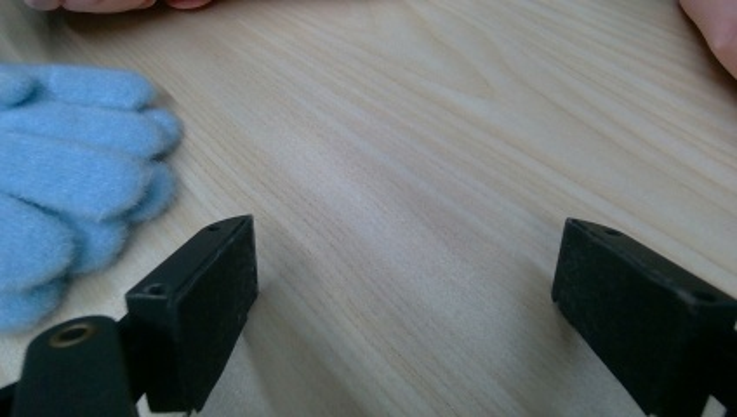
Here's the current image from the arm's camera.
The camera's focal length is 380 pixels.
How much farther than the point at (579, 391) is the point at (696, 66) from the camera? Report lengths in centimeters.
6 centimetres.
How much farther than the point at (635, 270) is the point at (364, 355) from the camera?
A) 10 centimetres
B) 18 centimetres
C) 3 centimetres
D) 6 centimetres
C
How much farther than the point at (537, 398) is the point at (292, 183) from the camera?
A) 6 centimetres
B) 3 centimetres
B
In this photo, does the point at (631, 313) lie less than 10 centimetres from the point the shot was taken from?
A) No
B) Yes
B
